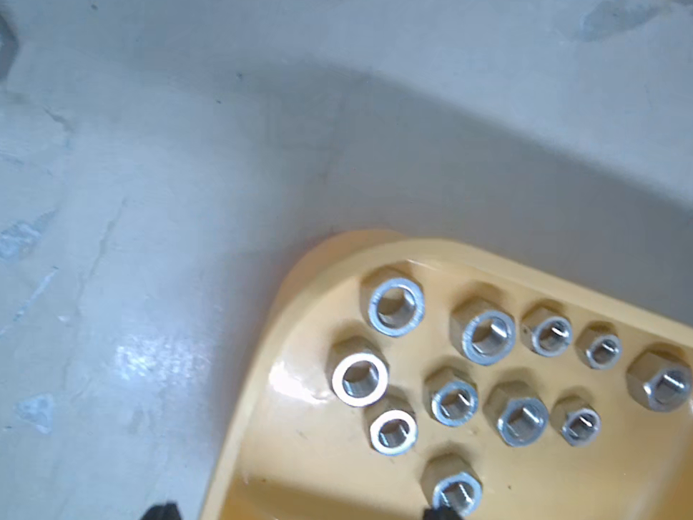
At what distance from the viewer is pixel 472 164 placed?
20.1 cm

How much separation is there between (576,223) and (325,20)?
0.134 metres

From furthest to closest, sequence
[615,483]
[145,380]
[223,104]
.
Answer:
[615,483] > [145,380] > [223,104]

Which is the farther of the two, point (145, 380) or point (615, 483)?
point (615, 483)

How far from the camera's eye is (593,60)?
0.658ft

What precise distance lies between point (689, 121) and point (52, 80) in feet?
0.835

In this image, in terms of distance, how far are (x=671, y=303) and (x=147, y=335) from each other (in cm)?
23.9

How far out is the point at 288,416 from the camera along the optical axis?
21.0 centimetres

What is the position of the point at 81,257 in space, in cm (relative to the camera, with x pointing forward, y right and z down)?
(17.8, -10.3, -0.1)

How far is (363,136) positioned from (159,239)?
0.288 ft

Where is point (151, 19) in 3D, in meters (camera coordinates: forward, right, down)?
(0.163, -0.069, -0.079)

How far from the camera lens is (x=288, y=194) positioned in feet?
0.618

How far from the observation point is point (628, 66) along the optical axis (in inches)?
8.05

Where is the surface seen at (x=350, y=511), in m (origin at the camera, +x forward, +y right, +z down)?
(0.229, 0.001, 0.112)

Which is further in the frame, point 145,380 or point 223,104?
point 145,380

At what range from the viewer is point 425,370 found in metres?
0.218

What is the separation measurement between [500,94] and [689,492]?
0.692 feet

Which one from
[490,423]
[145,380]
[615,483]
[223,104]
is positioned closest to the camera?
[223,104]

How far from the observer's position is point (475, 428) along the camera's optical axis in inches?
9.11

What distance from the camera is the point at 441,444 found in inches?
9.05

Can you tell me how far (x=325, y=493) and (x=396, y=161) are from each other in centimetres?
14.4

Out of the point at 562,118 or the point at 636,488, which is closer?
the point at 562,118

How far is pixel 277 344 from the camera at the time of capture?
0.138m
